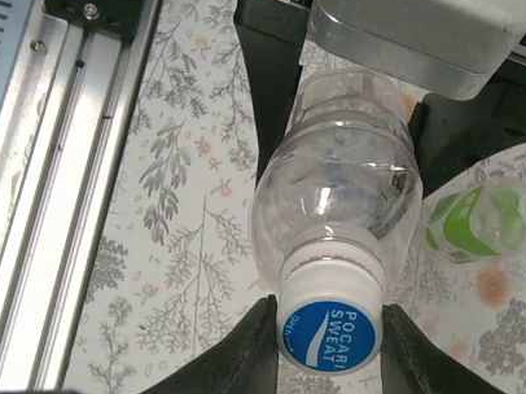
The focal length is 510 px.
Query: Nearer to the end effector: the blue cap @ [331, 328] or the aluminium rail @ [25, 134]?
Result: the blue cap
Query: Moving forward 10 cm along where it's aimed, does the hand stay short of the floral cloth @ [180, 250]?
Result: yes
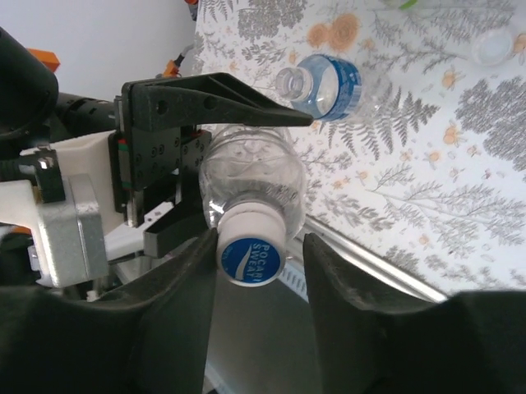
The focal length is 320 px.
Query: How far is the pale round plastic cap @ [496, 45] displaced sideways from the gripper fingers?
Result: 22.1 cm to the right
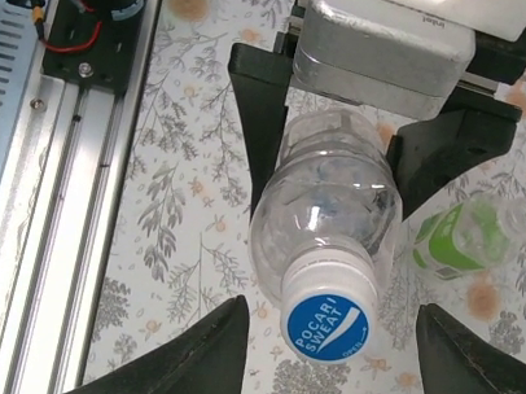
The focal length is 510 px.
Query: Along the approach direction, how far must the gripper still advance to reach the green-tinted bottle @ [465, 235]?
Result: ~21.2 cm
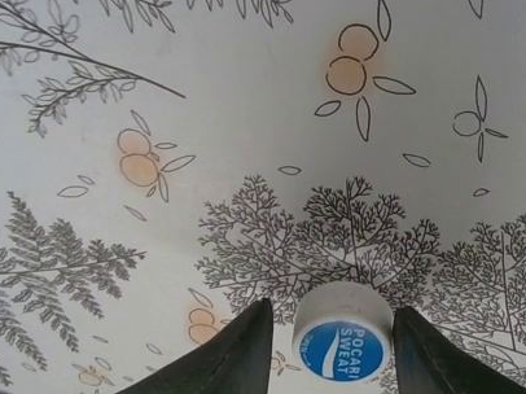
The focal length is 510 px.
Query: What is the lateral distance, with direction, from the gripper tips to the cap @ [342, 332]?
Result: 0.3 cm to the right
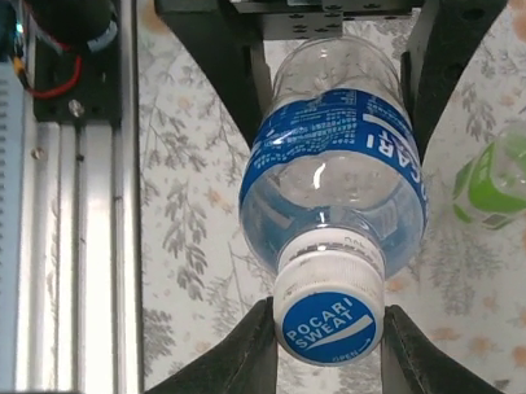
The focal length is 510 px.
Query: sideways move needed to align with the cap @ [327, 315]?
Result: 0.1 cm to the left
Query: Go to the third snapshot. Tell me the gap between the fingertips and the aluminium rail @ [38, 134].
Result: ~40.3 cm
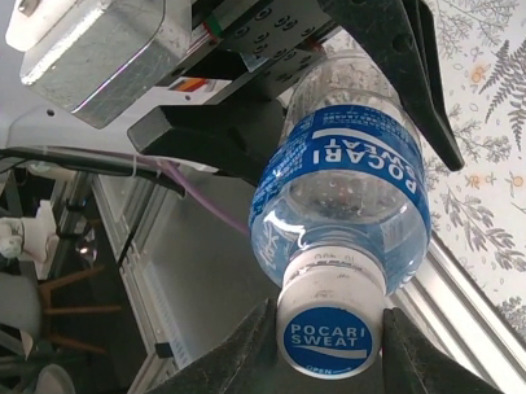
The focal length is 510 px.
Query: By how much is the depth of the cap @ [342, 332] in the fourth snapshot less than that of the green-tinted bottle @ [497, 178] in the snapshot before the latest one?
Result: 26.3 cm
